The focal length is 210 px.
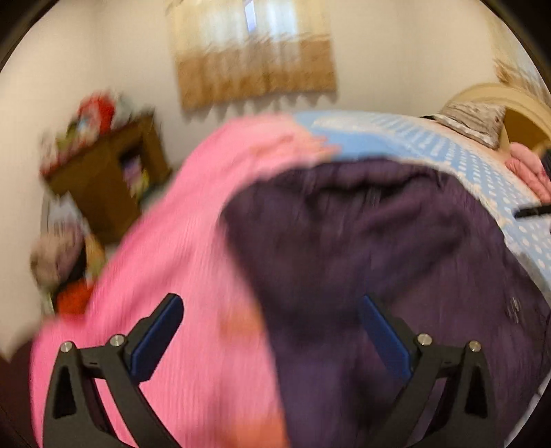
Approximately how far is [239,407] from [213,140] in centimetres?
77.2

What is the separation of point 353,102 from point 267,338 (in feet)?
6.888

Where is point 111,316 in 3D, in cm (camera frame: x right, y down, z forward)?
(-19.7, 10.0, 19.3)

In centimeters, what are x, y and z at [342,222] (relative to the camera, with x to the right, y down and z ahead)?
(8.4, -1.6, 23.1)

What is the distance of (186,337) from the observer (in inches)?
7.03

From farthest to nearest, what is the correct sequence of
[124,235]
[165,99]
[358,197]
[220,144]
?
1. [165,99]
2. [124,235]
3. [220,144]
4. [358,197]

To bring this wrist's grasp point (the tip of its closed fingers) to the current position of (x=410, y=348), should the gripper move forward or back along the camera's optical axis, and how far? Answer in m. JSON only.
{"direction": "back", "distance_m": 0.073}

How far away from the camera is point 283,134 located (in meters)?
0.650

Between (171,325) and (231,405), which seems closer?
(171,325)

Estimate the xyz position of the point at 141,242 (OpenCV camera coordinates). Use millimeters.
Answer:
(-205, 11, 294)

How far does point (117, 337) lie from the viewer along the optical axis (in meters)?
0.063

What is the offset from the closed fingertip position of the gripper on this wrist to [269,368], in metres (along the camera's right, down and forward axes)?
(0.000, 0.074, 0.018)

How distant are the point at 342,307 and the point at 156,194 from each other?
5.991 feet

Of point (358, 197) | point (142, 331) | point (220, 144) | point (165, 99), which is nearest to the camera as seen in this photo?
point (142, 331)

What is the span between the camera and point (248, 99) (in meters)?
1.572

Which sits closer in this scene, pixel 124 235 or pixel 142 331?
pixel 142 331

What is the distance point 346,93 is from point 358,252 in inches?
78.13

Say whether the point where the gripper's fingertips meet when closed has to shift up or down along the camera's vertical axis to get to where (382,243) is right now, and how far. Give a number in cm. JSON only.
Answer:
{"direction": "up", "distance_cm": 2.7}

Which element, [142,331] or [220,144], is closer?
[142,331]

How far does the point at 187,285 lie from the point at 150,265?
7.3 centimetres

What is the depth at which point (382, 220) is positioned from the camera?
22.7 cm

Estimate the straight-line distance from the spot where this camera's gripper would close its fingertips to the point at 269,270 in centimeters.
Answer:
4.8

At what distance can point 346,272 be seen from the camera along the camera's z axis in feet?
0.610

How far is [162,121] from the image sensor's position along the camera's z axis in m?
1.578

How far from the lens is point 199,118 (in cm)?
163.3

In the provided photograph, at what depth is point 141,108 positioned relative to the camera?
1.443 meters

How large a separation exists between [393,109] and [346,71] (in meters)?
0.623
